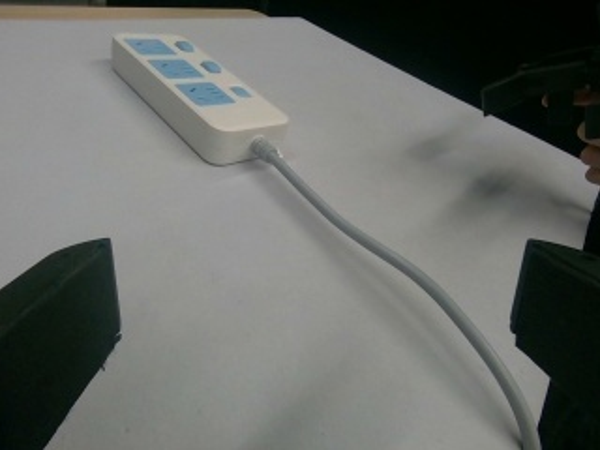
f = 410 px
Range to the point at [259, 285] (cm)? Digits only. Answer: 21.6
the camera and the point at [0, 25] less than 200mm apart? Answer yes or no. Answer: No.
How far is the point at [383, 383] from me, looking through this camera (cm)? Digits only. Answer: 19.5
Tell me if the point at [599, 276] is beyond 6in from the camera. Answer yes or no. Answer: No.
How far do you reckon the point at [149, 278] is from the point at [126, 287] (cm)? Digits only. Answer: 1.2
